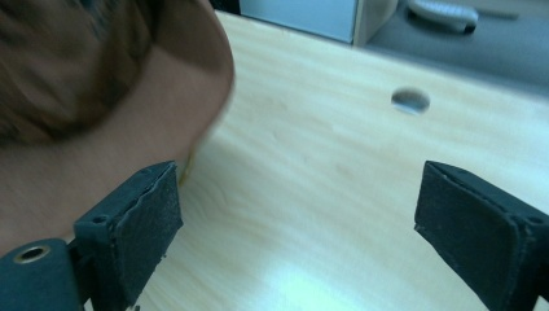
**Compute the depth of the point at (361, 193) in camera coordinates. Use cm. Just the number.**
30.3

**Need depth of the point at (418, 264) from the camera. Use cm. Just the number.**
25.1

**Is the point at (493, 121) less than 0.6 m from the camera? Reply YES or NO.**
YES

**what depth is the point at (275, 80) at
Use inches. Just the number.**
17.6

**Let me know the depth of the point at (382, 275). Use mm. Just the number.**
248

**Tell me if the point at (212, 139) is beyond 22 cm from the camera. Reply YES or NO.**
YES

